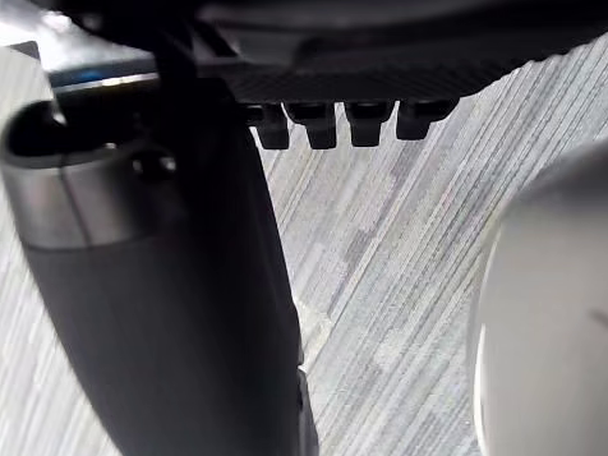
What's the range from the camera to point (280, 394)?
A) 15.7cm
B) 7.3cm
B

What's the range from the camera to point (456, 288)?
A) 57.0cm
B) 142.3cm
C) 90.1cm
A

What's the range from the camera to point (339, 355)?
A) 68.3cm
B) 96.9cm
A

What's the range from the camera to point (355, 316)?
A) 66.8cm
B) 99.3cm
A

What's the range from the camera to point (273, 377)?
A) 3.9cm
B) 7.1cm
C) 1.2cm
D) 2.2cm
B

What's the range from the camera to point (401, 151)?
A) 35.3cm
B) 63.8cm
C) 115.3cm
B

